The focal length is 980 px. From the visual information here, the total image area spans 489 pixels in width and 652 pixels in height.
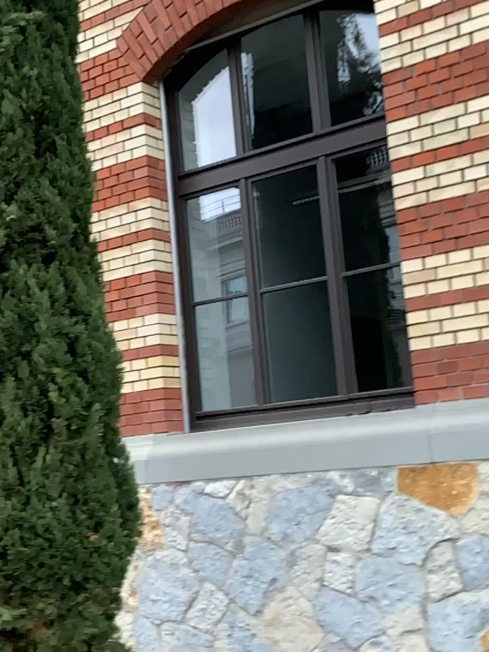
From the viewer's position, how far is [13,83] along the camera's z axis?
4.70 m

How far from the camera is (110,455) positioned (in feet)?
15.6

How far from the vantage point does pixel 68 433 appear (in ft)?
15.0

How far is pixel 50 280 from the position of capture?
459 cm

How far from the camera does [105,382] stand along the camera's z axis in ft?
15.5

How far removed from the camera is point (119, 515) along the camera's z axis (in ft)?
15.8
